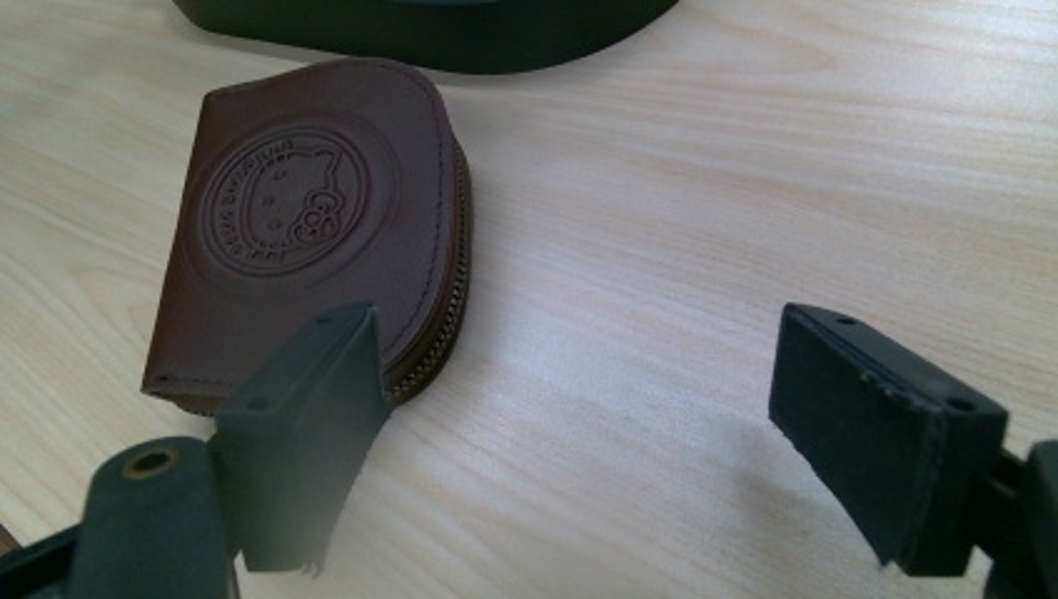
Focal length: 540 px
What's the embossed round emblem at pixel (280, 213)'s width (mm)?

roughly 49 mm

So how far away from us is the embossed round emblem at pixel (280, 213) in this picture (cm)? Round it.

roughly 15 cm

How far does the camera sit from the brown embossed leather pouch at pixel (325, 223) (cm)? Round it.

roughly 15 cm

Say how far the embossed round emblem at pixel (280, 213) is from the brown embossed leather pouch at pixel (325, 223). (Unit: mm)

roughly 14 mm

